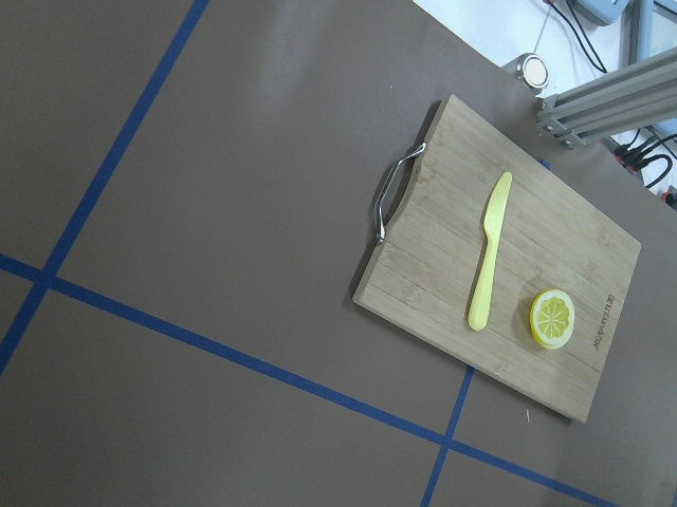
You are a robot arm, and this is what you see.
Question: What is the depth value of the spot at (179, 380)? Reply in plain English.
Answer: The depth is 404 mm.

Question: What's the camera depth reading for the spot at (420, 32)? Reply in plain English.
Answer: 516 mm.

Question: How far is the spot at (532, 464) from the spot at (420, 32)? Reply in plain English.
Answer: About 491 mm apart.

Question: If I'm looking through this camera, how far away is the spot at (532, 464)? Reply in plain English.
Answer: That's 555 mm.

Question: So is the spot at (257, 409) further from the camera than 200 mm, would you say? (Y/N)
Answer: Y

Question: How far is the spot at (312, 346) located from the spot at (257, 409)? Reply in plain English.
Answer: Roughly 72 mm in a straight line.

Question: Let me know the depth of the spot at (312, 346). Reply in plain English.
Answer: It's about 453 mm away.

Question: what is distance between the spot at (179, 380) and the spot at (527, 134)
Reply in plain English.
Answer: The distance is about 456 mm.

